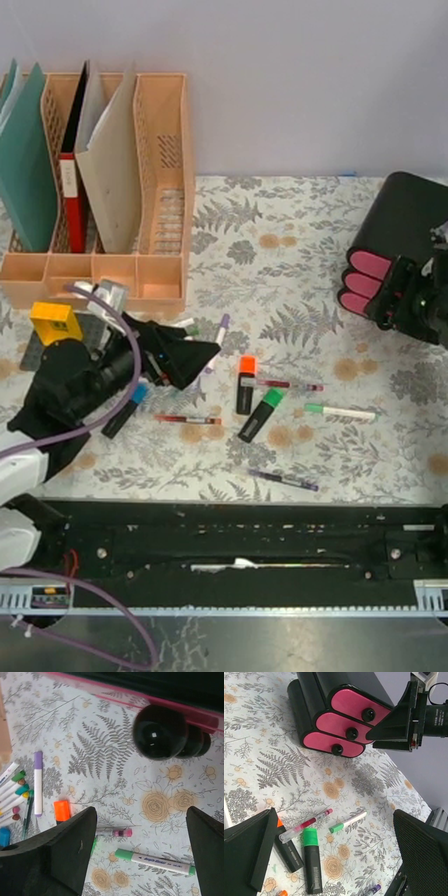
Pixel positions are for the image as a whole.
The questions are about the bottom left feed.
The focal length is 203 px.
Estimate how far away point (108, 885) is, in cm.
34.3
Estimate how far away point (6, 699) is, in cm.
38.2
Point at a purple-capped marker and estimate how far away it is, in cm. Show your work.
Location: (38, 781)
Opposite edges: (38, 751), (38, 816)
Apparent span = 816 - 751 = 65 px
True span: about 12.1 cm
Distance from the camera = focal length * true span / apparent span = 203 * 12.1 / 65 = 37.8 cm
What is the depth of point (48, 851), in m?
0.074
